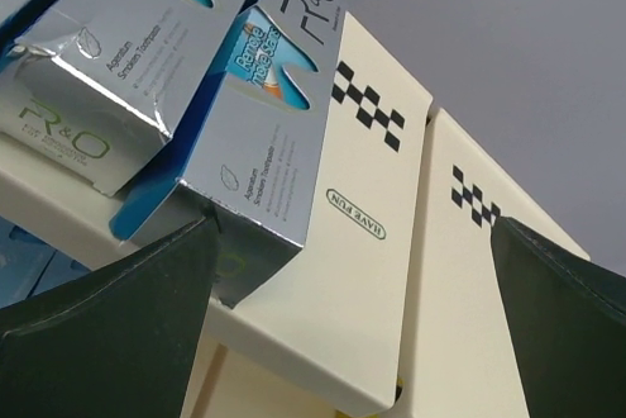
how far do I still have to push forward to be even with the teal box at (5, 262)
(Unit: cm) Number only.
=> 5.6
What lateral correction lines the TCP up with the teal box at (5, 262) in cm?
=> 20.5 to the left
